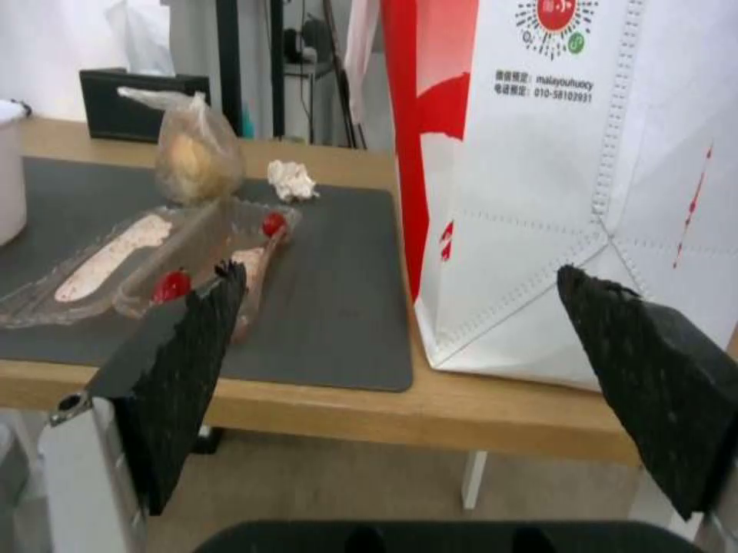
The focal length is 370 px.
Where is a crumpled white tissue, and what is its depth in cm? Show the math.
Pixel: (290, 180)
Endpoints: (268, 183), (311, 176)
Span in pixels = √((311 - 268)² + (183 - 176)²) = 44 px
Physical span ≈ 6.8 cm
Depth = focal length × physical span / span in pixels = 370 × 6.8 / 44 = 57.2 cm
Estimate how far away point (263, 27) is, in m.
1.404
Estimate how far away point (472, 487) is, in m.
1.110
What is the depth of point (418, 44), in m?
0.261
